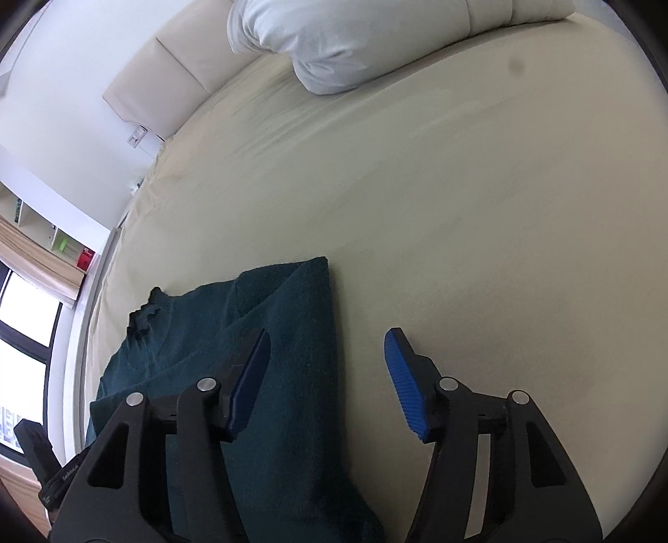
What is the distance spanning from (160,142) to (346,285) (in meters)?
1.812

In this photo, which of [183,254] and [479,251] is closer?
[479,251]

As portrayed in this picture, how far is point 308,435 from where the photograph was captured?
0.110m

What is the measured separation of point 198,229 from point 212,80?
4.152 ft

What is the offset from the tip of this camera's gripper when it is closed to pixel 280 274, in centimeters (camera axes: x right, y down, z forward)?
(-3.1, -3.2, 4.4)

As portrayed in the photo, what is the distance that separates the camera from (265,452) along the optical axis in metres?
0.114

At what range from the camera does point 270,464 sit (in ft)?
0.355

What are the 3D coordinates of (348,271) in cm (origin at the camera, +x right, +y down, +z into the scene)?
(1.4, 0.2, 15.9)

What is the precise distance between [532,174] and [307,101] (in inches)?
13.08

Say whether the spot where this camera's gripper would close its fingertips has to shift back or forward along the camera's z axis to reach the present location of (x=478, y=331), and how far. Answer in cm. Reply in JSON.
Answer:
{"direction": "back", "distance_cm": 2.5}

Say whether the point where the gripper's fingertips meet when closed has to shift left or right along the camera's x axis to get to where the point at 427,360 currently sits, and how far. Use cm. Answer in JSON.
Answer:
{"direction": "right", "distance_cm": 3.8}

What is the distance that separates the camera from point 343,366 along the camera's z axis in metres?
0.133

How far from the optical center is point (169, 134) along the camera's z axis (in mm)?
1174

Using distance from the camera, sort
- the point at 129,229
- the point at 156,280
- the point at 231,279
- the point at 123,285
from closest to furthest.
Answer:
the point at 231,279 → the point at 156,280 → the point at 123,285 → the point at 129,229

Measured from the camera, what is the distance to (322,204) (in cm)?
19.7

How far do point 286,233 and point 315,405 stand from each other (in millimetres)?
133

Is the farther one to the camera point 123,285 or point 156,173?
point 156,173

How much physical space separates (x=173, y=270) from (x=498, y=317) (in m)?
0.343

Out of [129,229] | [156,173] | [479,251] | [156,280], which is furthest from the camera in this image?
[156,173]

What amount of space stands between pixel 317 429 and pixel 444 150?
192 millimetres

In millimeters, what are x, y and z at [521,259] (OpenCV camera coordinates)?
(100, -5, 105)

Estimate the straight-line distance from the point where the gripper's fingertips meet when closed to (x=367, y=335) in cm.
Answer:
2.2

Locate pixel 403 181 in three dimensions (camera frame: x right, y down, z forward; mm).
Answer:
(53, -59, 166)

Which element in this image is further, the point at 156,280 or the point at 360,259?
the point at 156,280

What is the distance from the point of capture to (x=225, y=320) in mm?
183

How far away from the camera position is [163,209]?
455mm

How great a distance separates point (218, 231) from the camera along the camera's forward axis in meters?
0.270
